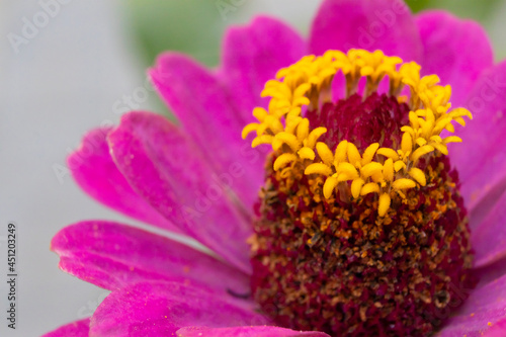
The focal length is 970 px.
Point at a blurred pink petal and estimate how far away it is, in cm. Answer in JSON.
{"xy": [138, 259], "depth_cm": 9.7}
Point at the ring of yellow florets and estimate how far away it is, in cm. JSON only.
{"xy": [347, 155], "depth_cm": 8.9}
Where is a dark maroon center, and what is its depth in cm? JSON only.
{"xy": [361, 120], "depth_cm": 9.1}
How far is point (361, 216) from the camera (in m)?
0.090
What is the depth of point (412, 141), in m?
0.090
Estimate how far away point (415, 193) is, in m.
0.090
